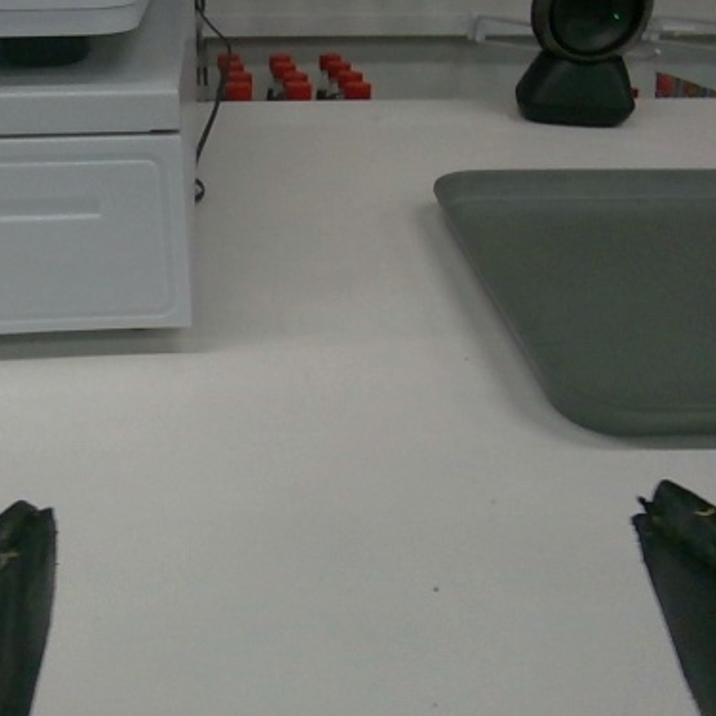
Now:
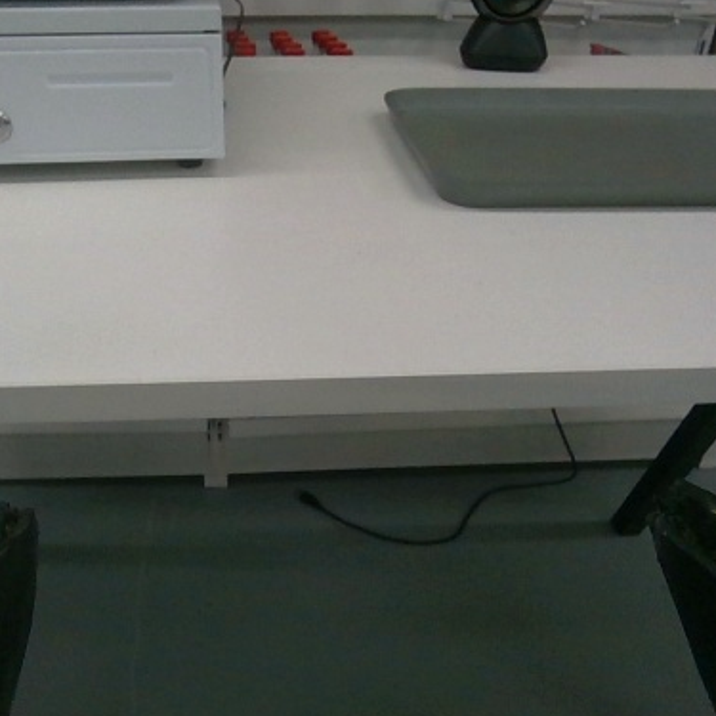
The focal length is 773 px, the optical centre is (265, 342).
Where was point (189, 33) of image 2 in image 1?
[127, 134]
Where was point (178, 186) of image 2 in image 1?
[116, 374]
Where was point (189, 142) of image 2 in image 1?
[133, 304]
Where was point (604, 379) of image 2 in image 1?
out of view
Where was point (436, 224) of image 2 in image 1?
[559, 478]
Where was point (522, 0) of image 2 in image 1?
[602, 33]
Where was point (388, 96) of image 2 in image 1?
[439, 183]
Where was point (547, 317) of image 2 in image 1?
out of view
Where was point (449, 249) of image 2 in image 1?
[600, 558]
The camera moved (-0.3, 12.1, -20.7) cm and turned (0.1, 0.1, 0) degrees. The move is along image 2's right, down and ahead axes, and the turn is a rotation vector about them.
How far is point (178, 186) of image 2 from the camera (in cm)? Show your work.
Match in image 1: (116, 374)
Lens distortion: small
Without the rotation = (116, 374) rotated by (-0.1, -0.1, 0) degrees = (115, 375)
Parallax in y = 375 - 186 = 189 px
Pixels from centre = 375 - 342 = 33 px
Depth = (focal length * move down - pixels from centre * move ahead) / parallax = (773 * 12.1 - 33 * (-20.7)) / 189 = (9353.3 - (-683.1)) / 189 = 10036.4 / 189 = 53.1 cm
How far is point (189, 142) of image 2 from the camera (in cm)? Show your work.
Match in image 1: (133, 304)
Lens distortion: small
Without the rotation = (133, 304) rotated by (-0.1, -0.1, 0) degrees = (132, 305)
Parallax in y = 305 - 142 = 163 px
Pixels from centre = 305 - 342 = -37 px
Depth = (focal length * move down - pixels from centre * move ahead) / parallax = (773 * 12.1 - (-37) * (-20.7)) / 163 = (9353.3 - 765.9) / 163 = 8587.4 / 163 = 52.7 cm
